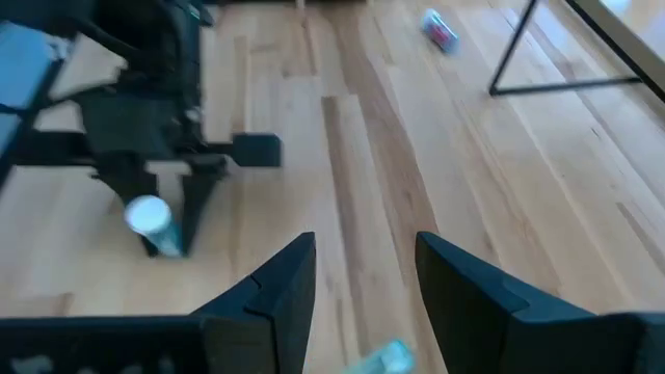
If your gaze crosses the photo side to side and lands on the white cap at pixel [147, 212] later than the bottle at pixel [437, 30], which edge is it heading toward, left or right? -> left
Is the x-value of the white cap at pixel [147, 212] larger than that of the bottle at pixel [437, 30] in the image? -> no
